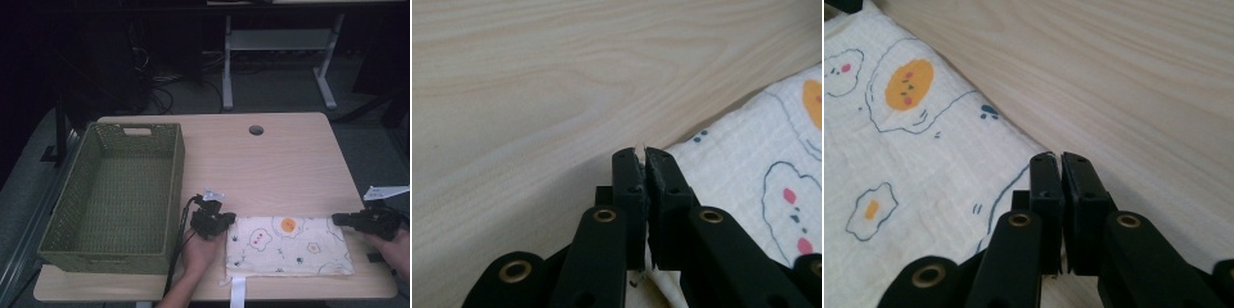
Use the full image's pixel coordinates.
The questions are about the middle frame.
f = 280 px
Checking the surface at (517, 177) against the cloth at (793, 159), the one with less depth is the surface at (517, 177).
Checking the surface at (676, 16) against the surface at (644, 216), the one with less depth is the surface at (644, 216).
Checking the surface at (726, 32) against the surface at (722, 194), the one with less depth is the surface at (722, 194).
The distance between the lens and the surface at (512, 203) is 0.102 metres.
